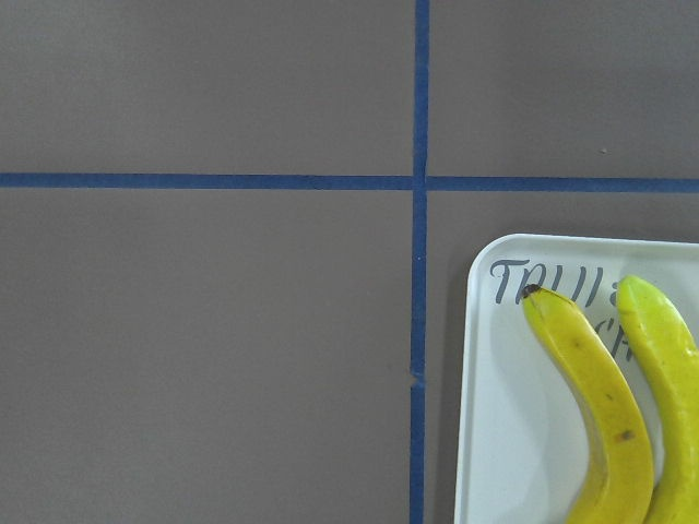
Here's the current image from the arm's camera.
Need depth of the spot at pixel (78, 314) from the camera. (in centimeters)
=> 34.9 cm
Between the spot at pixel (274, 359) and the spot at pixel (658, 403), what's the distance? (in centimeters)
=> 26.2 cm
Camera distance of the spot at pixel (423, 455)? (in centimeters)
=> 35.2 cm
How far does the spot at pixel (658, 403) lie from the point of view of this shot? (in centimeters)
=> 34.3 cm
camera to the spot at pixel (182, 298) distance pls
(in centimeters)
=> 35.0 cm
